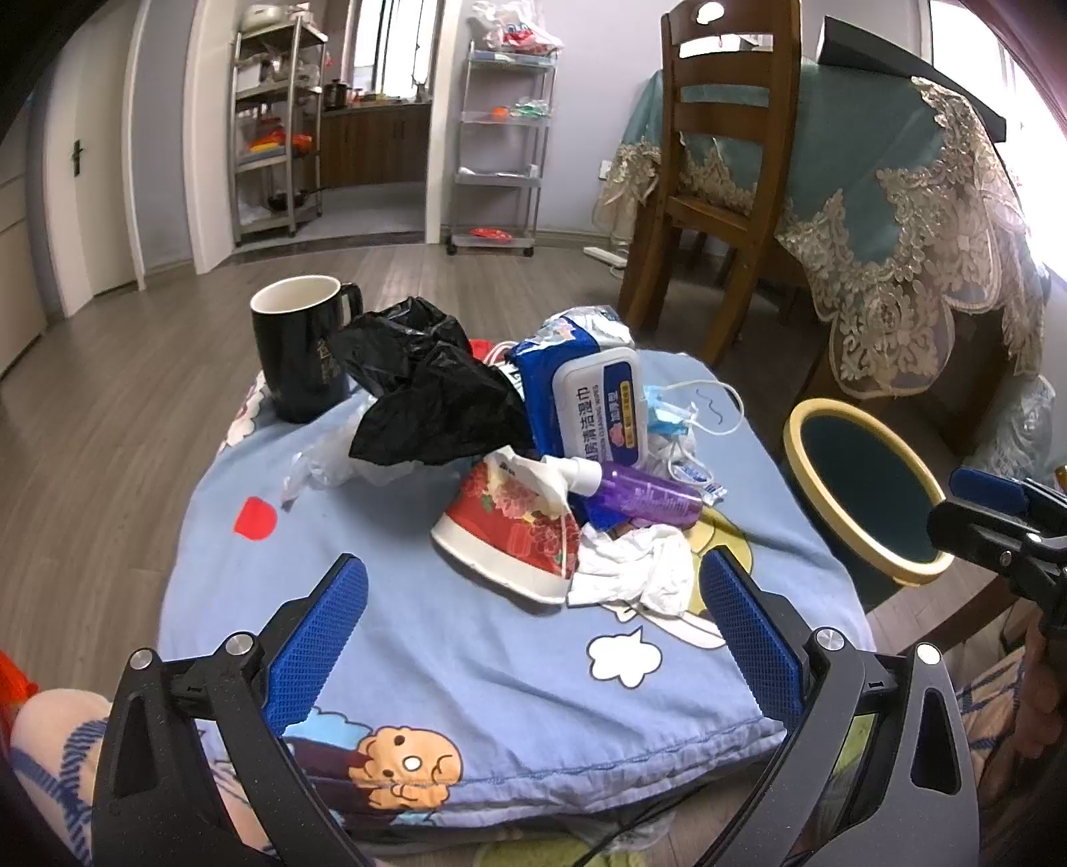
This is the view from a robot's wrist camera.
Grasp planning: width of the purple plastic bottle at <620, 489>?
29 mm

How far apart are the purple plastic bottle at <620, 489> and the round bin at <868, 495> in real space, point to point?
430 mm

